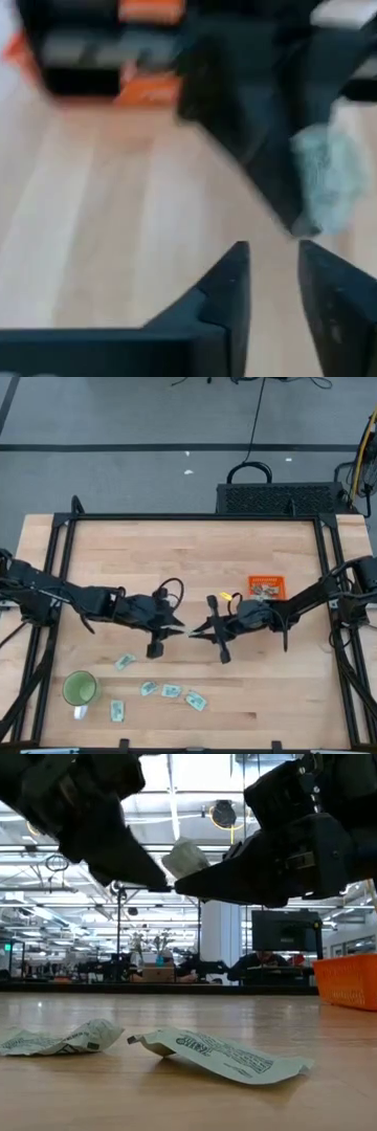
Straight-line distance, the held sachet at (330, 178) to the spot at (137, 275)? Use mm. 156
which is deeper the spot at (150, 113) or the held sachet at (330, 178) spot at (150, 113)
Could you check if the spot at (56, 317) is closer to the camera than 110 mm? no
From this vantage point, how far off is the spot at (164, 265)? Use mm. 235
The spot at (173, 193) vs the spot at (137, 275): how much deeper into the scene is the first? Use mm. 37
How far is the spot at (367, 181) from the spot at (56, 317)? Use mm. 244
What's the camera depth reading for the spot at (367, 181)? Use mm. 258
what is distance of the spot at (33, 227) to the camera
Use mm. 263
